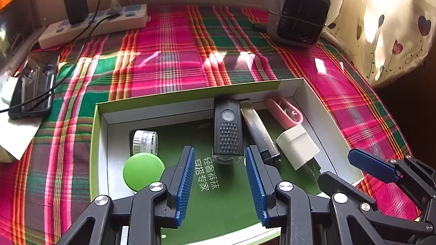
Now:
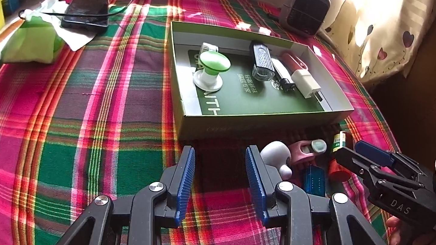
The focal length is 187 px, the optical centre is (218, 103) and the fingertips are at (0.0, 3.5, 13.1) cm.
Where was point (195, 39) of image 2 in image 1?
[135, 115]
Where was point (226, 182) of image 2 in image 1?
out of view
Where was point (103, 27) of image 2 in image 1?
[45, 111]
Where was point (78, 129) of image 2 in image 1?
[44, 241]
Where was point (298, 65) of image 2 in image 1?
[288, 118]
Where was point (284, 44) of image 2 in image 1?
[267, 86]
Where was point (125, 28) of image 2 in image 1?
[67, 104]
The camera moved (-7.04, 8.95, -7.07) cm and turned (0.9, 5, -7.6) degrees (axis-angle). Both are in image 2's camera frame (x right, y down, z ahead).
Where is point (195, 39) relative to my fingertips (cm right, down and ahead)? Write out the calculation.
In image 1: (135, 115)
Lens distortion: small
Without the rotation = (135, 115) rotated by (-0.9, -5, 7.6) degrees = (113, 106)
Disparity in x = 113 - 195 = -82 px
Pixels from centre = 113 - 218 = -105 px
Depth = (focal length × move right - pixels from centre × move ahead) / disparity = (187 × (-7.04) - (-105) × (-7.07)) / (-82) = (-1316.48 - 742.35) / (-82) = -2058.83 / (-82) = 25.1 cm
Right of the camera ≈ -3.3 cm
Down from the camera ≈ -9.0 cm
From the fingertips = (right, down, depth) - fingertips = (-3.3, -9.0, 25.1) - (0.0, 3.5, 13.1) = (-3.3, -12.5, 12.0) cm
Would the fingertips close on that exact spot? no
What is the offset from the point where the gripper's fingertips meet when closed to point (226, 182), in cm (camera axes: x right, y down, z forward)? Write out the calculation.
In image 1: out of view, so can't triangulate
Depth ≈ 14.4 cm
Right of the camera ≈ 0.7 cm
Down from the camera ≈ 6.6 cm
From the fingertips = (right, down, depth) - fingertips = (0.7, 6.6, 14.4) - (0.0, 3.5, 13.1) = (0.7, 3.1, 1.3) cm
Would the fingertips close on that exact spot? no
